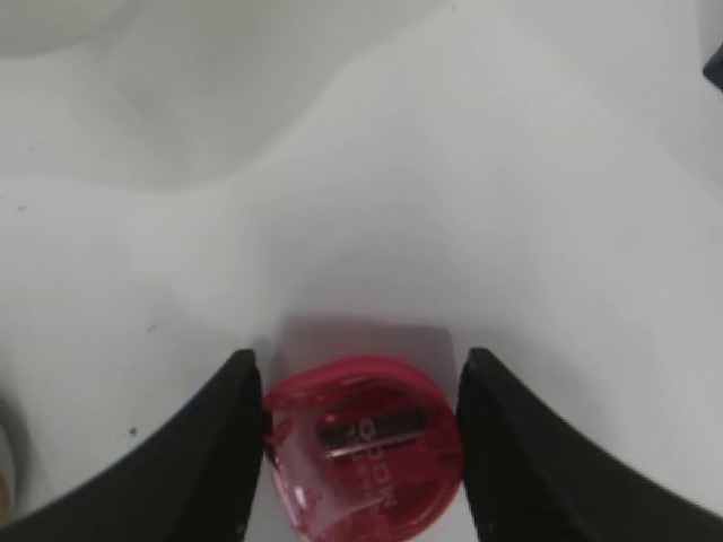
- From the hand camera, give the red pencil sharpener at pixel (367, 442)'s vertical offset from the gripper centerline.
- The red pencil sharpener at pixel (367, 442) is 0.5 cm down.
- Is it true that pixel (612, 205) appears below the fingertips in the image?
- No.
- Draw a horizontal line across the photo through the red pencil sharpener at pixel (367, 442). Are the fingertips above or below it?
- In the photo, the fingertips are above the red pencil sharpener at pixel (367, 442).
